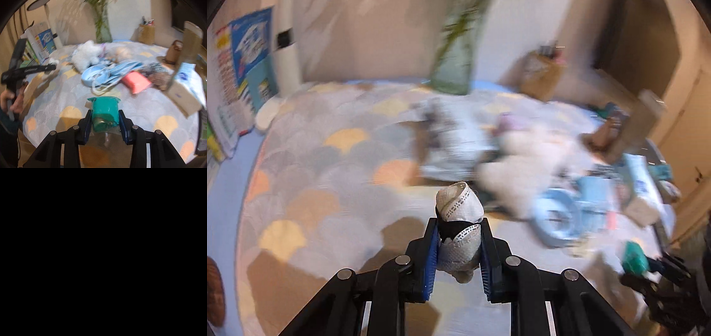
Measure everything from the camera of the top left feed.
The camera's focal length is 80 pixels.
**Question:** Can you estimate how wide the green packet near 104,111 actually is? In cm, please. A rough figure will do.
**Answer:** ~4 centimeters.

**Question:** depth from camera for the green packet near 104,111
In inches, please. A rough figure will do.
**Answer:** ~4 inches.

